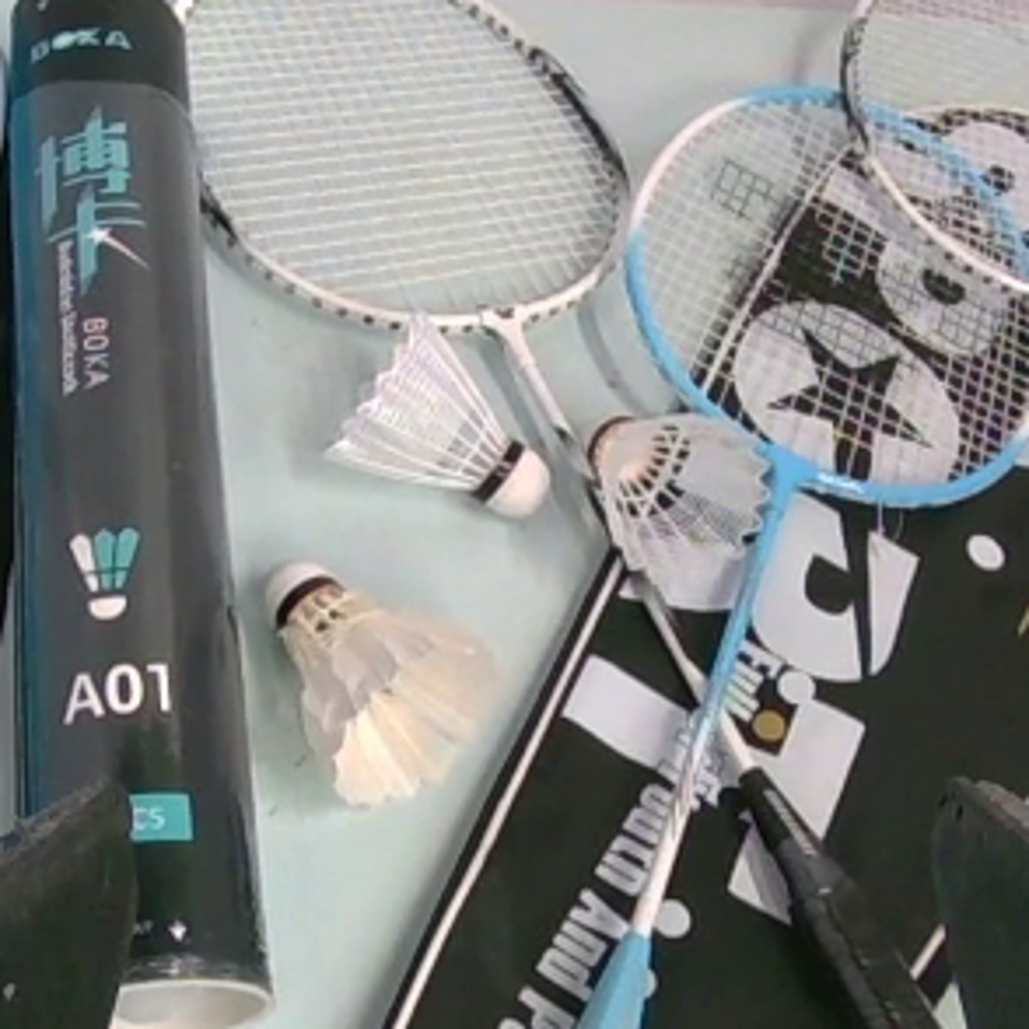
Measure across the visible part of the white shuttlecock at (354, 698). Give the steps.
Real size: about 5.1 cm
Edges: (325, 765), (391, 614)
Apparent size = sqrt((391 - 325)^2 + (765 - 614)^2) = 165 px
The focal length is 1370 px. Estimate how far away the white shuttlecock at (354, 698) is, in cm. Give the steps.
Depth = focal length * real size / apparent size = 1370 * 5.1 / 165 = 42.3 cm
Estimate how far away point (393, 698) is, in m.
0.409
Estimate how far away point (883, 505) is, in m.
0.540
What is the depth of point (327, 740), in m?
0.412
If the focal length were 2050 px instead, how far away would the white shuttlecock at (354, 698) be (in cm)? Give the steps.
Depth = focal length * real size / apparent size = 2050 * 5.1 / 165 = 63.4 cm
